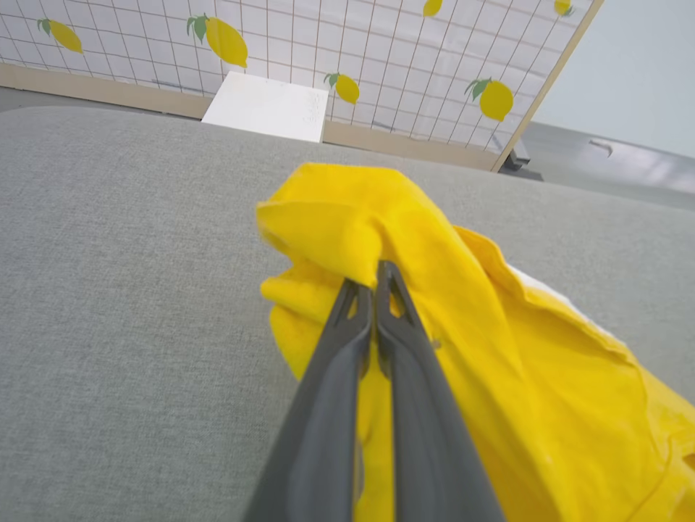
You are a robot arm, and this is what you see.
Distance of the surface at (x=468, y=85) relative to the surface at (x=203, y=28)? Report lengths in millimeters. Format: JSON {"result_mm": 542}
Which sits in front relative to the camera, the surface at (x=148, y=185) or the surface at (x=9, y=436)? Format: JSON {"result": "surface at (x=9, y=436)"}
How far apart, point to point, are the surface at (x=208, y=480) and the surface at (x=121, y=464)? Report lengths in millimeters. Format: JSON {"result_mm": 40}
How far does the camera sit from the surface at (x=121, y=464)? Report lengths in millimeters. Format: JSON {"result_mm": 164}
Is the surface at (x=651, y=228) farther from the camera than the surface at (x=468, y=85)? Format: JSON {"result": false}
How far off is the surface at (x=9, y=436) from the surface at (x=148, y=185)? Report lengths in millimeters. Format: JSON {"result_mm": 170}
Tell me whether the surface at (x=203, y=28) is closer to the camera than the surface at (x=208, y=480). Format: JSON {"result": false}
